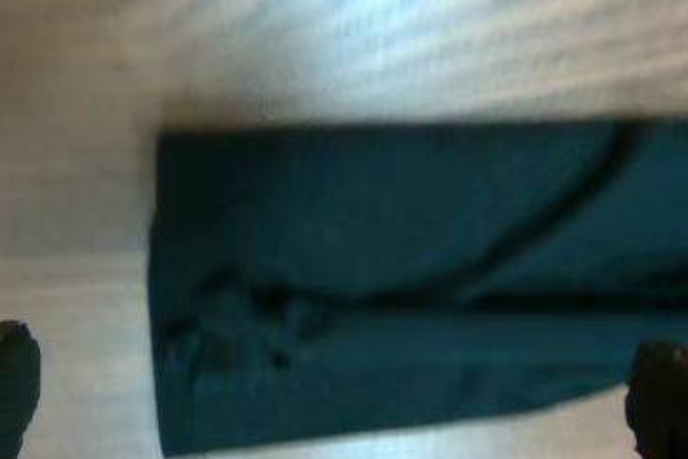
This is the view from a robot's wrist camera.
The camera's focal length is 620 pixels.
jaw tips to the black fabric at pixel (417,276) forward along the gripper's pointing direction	0.163 metres
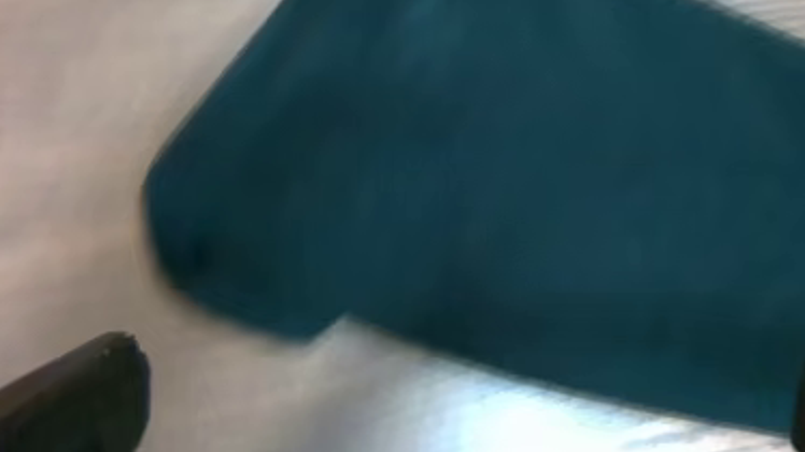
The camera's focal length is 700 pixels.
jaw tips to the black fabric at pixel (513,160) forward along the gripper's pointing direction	0.176 metres
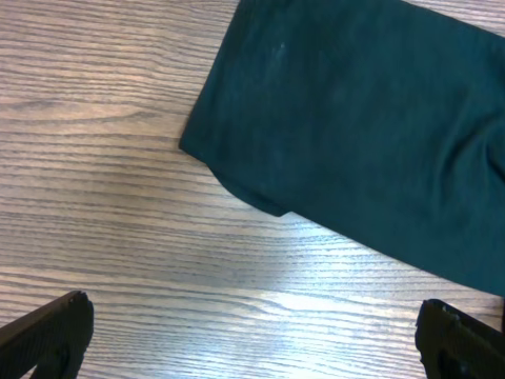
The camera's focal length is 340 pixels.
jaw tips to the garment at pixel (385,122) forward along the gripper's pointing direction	0.177 metres
